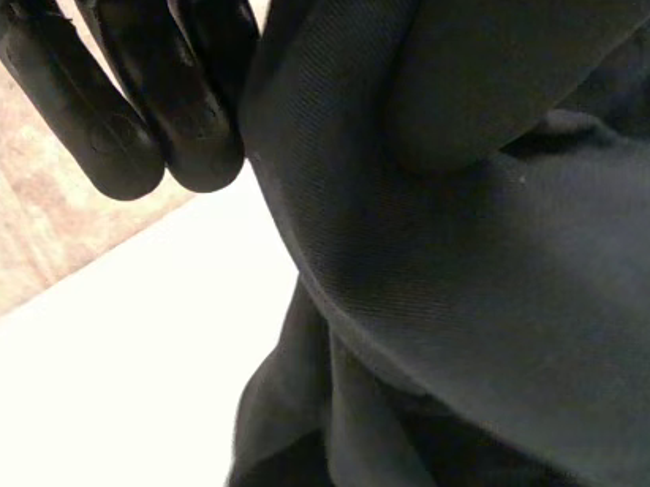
Between the spot at pixel (223, 269) and the spot at pixel (24, 342), what's the distance in m?
about 0.207 m
Which would the camera see as farther away: the spot at pixel (190, 252) or the spot at pixel (35, 369)?
the spot at pixel (190, 252)
distance from the spot at pixel (190, 252) to the spot at pixel (98, 340) in m?
about 0.138 m
Quick check: how far is the spot at pixel (24, 269) from the spot at pixel (3, 320) in m?
about 0.056 m
